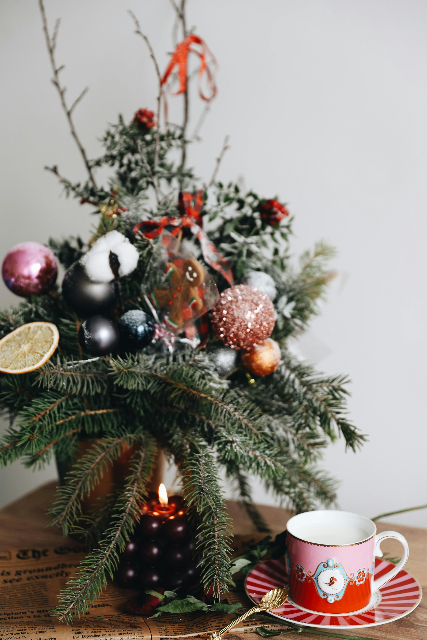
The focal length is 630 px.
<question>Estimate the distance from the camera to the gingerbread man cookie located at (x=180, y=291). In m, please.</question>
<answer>0.663 meters.</answer>
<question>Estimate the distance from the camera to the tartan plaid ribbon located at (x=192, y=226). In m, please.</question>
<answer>0.690 meters.</answer>
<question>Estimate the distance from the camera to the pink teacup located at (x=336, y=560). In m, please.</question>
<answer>0.538 meters.</answer>
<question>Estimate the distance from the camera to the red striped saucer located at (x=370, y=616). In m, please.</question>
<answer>0.542 meters.</answer>
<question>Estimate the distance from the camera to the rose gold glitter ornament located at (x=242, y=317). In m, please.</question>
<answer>0.649 meters.</answer>
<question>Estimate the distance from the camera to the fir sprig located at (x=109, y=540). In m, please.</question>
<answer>0.573 meters.</answer>
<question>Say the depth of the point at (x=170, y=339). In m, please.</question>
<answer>0.678 meters.</answer>
